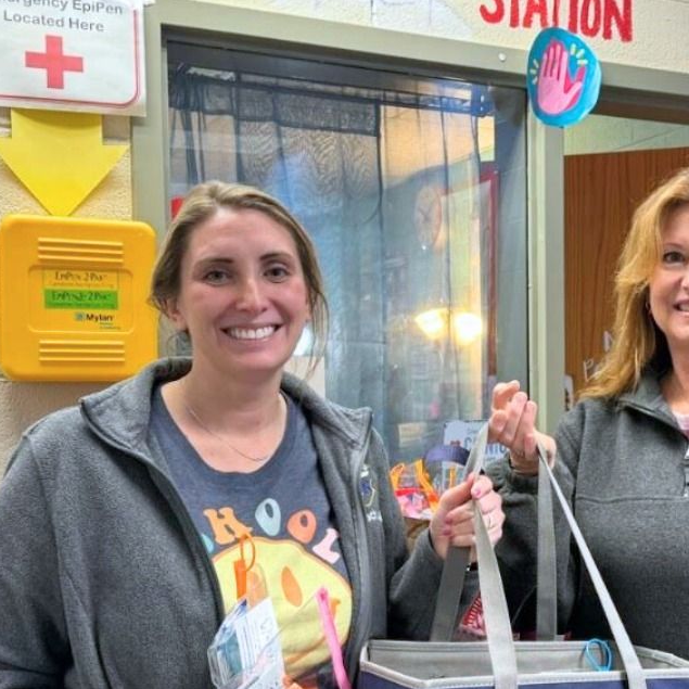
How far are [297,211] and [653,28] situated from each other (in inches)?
36.5

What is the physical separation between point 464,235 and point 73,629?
1401 millimetres

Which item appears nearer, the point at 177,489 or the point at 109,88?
the point at 177,489

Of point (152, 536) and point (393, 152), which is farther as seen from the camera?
point (393, 152)

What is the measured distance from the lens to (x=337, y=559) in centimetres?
117

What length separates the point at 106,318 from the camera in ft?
5.80

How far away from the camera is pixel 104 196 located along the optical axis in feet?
5.92

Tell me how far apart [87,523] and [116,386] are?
18 cm

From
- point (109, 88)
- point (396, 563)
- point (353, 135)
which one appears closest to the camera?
point (396, 563)

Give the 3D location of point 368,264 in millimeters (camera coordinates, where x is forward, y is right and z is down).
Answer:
(2153, 53, -169)

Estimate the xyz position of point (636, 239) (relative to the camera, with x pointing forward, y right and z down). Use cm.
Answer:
(144, 42, -15)

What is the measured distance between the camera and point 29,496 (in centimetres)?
107

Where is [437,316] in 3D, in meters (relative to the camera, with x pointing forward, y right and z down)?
(2.19, 0.20, -0.06)

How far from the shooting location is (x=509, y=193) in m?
2.23

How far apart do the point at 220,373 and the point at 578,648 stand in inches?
20.6

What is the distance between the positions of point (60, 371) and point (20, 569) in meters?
0.71

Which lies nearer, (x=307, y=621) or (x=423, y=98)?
(x=307, y=621)

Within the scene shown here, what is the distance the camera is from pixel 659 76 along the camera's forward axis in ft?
7.40

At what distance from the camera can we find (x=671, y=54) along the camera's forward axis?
2.29 meters

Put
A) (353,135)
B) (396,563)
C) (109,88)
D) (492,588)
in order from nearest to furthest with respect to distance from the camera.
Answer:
1. (492,588)
2. (396,563)
3. (109,88)
4. (353,135)

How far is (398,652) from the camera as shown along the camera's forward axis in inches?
44.5

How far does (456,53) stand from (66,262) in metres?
0.89

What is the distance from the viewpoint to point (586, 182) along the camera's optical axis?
2.96 metres
